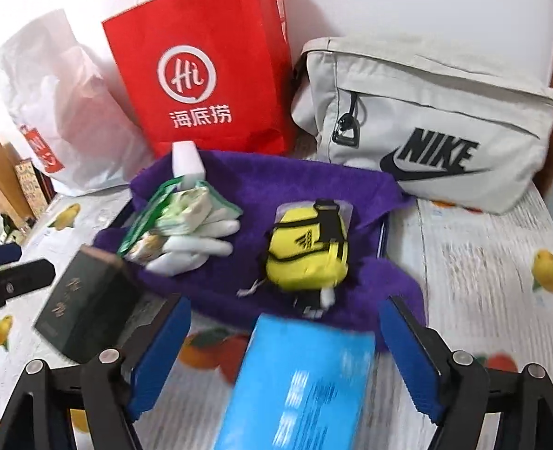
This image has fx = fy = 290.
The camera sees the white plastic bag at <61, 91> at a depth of 292 mm.
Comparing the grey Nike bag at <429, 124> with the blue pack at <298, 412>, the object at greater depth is the grey Nike bag.
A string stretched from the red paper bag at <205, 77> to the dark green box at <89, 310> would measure 300 mm.
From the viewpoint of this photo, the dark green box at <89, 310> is 224 mm away.
